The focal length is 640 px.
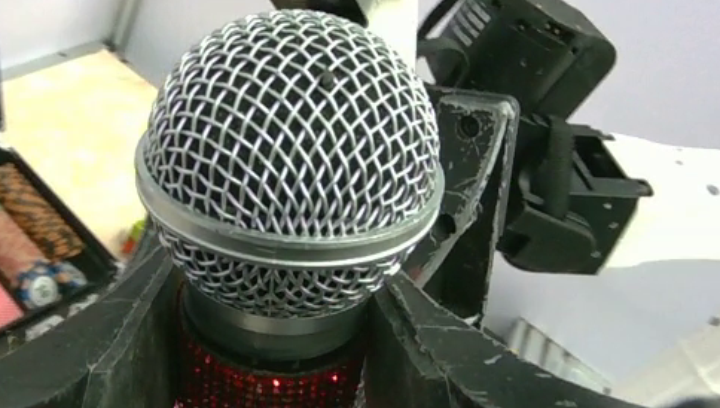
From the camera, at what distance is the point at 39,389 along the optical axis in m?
0.067

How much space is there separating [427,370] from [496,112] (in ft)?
0.461

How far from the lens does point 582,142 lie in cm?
37.1

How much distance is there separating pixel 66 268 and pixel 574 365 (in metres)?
0.662

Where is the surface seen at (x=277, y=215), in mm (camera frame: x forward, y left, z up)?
(84, 11, -1)

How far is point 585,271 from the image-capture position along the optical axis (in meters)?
0.365

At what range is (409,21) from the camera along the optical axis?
25.0 centimetres

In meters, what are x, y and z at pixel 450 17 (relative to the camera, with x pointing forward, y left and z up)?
(0.329, -0.044, 0.094)

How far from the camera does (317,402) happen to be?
0.113 meters

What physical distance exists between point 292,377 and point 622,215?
0.279m

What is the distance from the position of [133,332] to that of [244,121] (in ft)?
0.117

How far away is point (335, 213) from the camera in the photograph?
86mm

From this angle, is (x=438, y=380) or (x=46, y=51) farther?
(x=46, y=51)

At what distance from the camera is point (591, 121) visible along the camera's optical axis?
770 millimetres

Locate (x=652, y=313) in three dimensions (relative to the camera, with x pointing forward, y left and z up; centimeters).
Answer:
(85.4, -35.5, -13.4)

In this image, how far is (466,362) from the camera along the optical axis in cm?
8.6

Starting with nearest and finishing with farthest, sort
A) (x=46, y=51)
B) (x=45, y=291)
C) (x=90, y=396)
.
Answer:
(x=90, y=396) < (x=45, y=291) < (x=46, y=51)

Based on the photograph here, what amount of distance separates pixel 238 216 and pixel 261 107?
0.015 m

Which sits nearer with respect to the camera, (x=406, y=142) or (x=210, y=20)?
(x=406, y=142)

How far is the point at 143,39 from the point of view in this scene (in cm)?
95.9

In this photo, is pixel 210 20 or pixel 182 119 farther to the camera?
pixel 210 20

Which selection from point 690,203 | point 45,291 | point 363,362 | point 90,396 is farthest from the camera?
point 45,291
